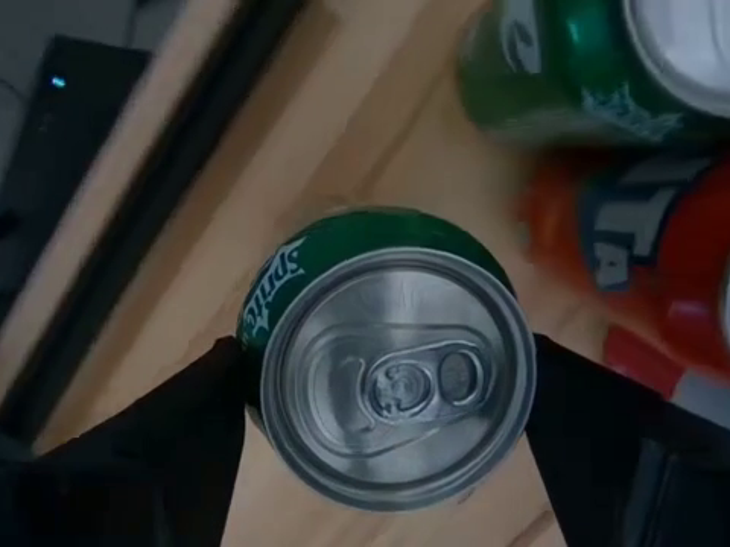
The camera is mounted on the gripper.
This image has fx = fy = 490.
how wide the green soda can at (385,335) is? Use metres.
0.052 m

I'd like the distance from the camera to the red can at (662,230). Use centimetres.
12.0 cm

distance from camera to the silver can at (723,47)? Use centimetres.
9.0 cm

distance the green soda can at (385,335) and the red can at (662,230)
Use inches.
3.1 in

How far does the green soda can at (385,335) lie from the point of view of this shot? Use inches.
3.7 in

